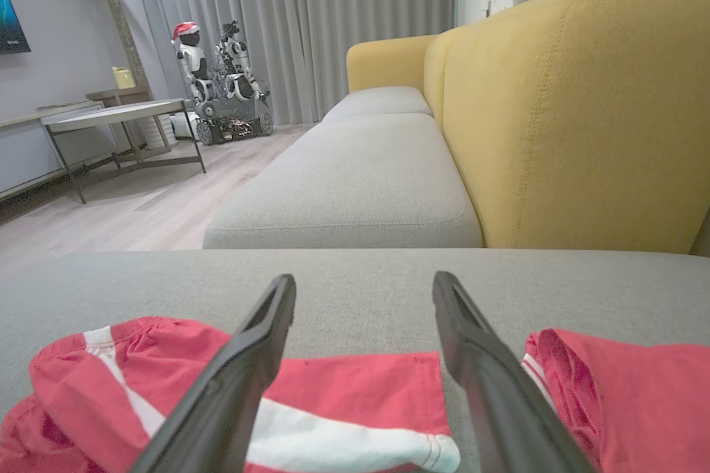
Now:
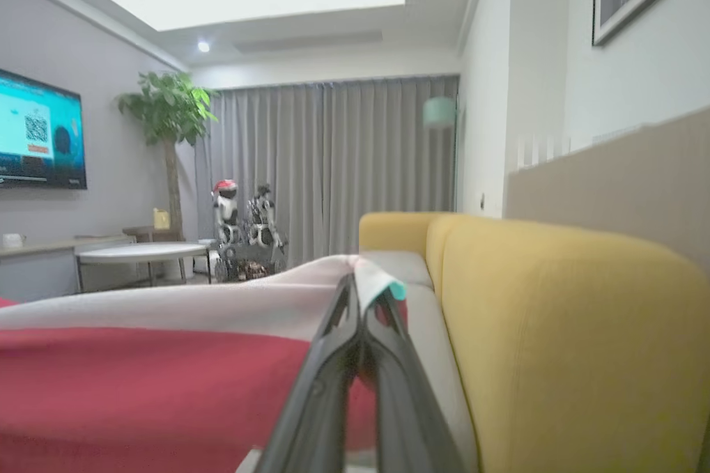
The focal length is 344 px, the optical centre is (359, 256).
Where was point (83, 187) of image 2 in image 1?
[25, 48]
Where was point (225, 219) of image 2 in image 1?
[194, 71]
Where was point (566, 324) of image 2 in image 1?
[590, 74]
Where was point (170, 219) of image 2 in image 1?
[133, 78]
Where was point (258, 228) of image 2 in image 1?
[234, 79]
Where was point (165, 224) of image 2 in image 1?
[129, 83]
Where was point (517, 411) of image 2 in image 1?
[527, 183]
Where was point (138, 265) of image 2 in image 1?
[112, 130]
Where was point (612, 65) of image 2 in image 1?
out of view
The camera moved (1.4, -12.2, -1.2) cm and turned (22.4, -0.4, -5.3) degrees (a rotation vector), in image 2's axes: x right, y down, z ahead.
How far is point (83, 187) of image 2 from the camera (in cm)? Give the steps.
In image 1: (25, 48)
Lens distortion: too large to triangulate
Estimated depth ~ 257.3 cm
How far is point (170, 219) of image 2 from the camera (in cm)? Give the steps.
In image 1: (133, 78)
Lens distortion: small
Corrected for the turn = (133, 78) rotated by (-22.4, 0.4, 5.3) degrees = (172, 210)
Shift in y = 210 - 219 = -9 px, too small to triangulate
Estimated depth ~ 328.1 cm
